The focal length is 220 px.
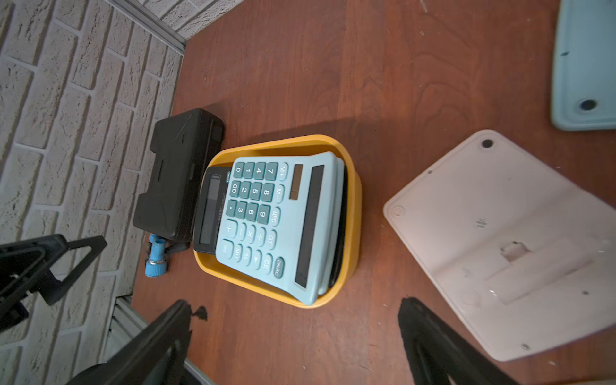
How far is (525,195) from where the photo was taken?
172 mm

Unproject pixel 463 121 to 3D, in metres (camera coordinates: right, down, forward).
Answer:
(0.170, -0.064, 0.220)

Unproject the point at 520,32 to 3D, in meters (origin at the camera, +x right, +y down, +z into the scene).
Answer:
(0.216, -0.140, 0.207)

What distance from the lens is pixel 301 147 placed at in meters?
0.251

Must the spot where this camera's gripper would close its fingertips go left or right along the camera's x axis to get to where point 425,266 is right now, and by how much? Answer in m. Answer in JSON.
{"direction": "right", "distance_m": 0.117}

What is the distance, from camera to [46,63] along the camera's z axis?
0.472m

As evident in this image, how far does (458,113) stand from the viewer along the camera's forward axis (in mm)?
223

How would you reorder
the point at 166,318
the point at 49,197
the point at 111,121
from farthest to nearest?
the point at 111,121 → the point at 49,197 → the point at 166,318

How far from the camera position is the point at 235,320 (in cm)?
33.4

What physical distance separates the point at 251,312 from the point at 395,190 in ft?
0.844

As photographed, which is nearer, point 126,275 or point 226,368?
point 226,368

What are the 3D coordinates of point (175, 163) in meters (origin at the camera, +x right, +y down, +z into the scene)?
(-0.229, -0.045, 0.406)

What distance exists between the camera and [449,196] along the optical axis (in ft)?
0.663

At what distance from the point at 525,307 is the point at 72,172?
0.787 meters

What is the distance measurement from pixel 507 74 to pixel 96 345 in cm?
91.5

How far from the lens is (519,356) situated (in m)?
0.165

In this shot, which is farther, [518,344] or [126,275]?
[126,275]

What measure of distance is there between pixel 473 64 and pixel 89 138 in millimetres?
760

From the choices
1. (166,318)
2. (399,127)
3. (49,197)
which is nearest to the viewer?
(166,318)

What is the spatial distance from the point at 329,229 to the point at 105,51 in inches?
29.13

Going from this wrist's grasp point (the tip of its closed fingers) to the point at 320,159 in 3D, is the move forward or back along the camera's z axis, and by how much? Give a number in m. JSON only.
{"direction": "forward", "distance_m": 0.101}

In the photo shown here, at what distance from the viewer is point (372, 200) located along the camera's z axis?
25.4cm

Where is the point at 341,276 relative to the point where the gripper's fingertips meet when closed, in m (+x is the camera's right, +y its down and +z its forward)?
(0.038, 0.021, 0.095)

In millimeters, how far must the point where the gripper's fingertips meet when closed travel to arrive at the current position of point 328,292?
108

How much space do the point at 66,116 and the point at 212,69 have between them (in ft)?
1.139

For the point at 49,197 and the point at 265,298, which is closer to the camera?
the point at 265,298

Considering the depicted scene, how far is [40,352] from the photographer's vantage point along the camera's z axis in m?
0.471
